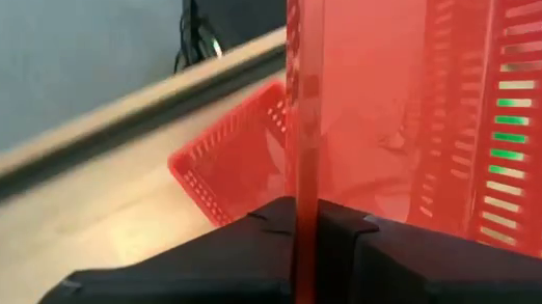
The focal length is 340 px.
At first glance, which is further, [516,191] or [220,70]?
[220,70]

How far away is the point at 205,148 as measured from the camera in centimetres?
26.5

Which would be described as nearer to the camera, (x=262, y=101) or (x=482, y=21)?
(x=482, y=21)

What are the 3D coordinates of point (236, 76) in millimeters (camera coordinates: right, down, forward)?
(-33, -72, 319)

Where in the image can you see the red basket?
(301, 190)

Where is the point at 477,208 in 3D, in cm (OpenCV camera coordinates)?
(11.2, 3.1, 18.5)

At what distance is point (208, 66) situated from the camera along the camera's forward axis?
0.314 m

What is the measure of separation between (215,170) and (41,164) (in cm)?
14.4

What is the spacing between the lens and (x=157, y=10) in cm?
107.4

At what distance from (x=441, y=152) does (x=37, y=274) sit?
0.324 m

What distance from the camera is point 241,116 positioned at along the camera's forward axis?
0.272m

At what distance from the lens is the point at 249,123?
28.6 cm

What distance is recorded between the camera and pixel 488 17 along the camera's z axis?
171 mm

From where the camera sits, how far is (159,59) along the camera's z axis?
106.7 cm

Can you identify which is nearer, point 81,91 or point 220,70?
point 220,70

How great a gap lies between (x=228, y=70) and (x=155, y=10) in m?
0.911

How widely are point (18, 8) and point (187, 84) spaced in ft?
3.376

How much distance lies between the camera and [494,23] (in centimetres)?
17.3
